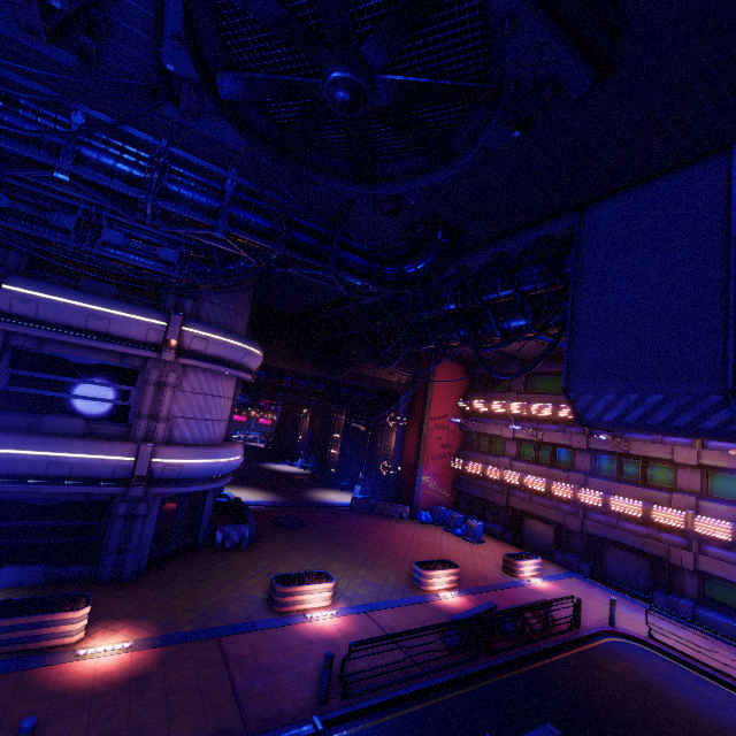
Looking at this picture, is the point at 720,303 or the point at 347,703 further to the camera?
the point at 347,703

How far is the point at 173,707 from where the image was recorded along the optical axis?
7938mm

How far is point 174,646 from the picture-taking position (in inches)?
386

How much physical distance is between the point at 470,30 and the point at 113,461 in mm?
14203

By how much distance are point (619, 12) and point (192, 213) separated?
7.36 m

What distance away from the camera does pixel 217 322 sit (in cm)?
1516

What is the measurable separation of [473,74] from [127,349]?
41.6 feet

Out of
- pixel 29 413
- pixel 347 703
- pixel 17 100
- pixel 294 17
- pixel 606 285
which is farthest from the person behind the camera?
pixel 29 413

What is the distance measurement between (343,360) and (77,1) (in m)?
20.6

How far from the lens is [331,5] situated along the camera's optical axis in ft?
14.9

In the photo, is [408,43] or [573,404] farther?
[573,404]

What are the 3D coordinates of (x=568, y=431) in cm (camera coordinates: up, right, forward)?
(-397, 1249, 2291)

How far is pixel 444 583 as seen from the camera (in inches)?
627

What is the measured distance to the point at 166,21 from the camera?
16.1 feet

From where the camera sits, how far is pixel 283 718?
319 inches

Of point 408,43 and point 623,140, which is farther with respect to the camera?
point 623,140

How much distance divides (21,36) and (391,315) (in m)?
13.4

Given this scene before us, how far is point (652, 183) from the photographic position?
7.85 m

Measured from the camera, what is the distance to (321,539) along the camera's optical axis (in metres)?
19.7

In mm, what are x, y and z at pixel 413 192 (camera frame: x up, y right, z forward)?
(3647, 945, 7652)

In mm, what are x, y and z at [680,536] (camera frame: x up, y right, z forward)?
(-8069, 14954, 17625)

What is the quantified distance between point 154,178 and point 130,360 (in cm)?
849

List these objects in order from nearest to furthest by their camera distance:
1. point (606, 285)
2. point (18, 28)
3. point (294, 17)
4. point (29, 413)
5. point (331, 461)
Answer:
1. point (294, 17)
2. point (18, 28)
3. point (606, 285)
4. point (29, 413)
5. point (331, 461)
